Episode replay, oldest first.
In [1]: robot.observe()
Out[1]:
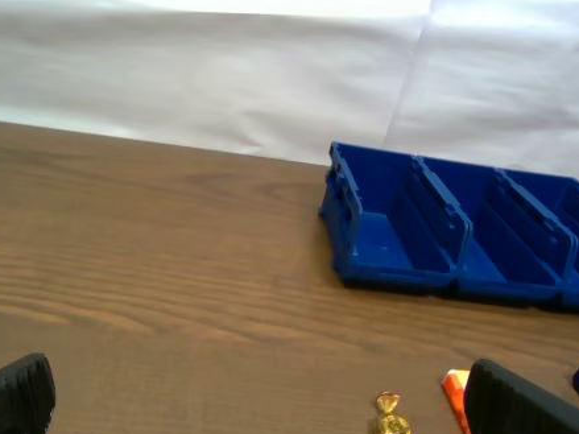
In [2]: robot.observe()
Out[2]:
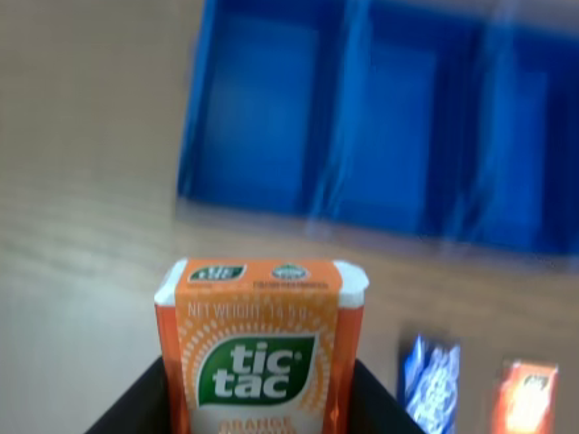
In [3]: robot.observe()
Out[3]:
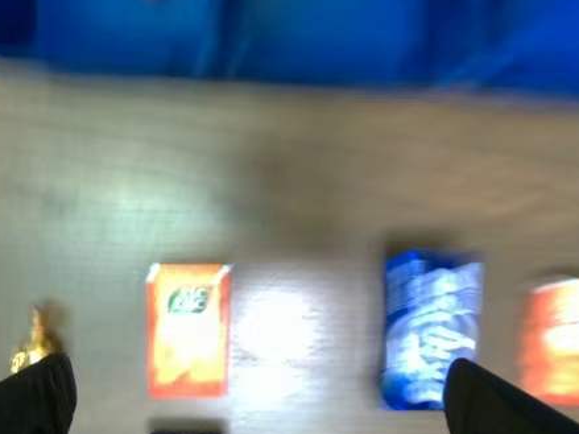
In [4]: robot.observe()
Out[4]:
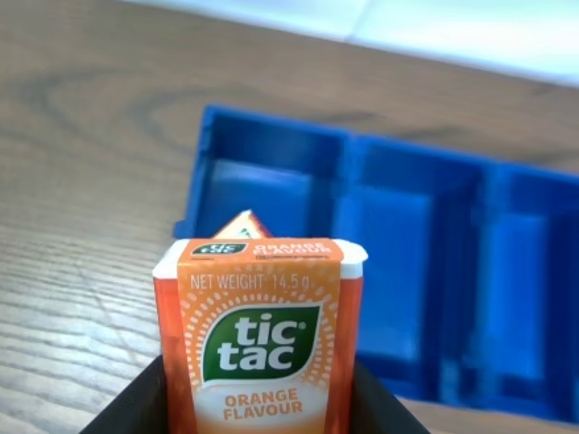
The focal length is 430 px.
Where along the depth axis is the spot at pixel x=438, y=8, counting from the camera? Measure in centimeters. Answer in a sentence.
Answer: I'd estimate 36.2 centimeters.
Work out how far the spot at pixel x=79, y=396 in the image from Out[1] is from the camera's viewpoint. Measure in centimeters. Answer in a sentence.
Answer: It's roughly 25.5 centimeters from the lens.
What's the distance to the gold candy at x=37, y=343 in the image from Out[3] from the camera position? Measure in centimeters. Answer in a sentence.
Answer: That's 20.8 centimeters.
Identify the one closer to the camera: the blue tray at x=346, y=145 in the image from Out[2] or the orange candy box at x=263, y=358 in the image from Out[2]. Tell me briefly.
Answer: Should be the orange candy box.
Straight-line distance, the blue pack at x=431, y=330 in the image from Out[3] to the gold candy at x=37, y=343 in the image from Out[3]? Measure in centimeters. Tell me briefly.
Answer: Roughly 20.3 centimeters.
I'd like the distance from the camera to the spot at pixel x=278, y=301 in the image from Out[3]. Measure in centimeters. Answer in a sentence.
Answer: Its depth is about 23.0 centimeters.
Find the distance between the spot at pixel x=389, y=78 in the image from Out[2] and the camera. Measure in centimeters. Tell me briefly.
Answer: 37.5 centimeters, roughly.
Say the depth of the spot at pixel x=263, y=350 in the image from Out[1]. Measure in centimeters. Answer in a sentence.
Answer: The camera is 32.1 centimeters from the spot at pixel x=263, y=350 in the image from Out[1].
